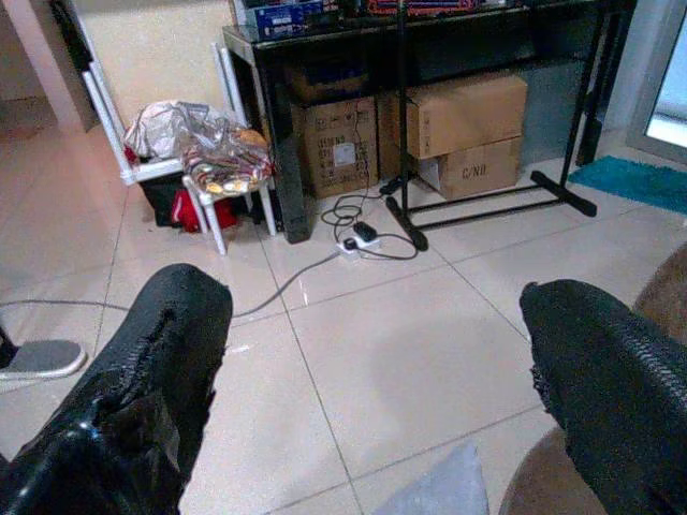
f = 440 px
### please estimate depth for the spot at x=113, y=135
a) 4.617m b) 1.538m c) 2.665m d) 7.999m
b

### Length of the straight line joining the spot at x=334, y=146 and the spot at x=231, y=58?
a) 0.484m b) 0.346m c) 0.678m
a

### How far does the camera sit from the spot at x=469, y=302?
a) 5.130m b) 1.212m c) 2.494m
b

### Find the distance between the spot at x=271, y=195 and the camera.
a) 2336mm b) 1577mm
b

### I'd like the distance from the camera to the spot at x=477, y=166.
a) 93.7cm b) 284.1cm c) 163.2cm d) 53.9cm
c

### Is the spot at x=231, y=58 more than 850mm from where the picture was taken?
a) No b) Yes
b

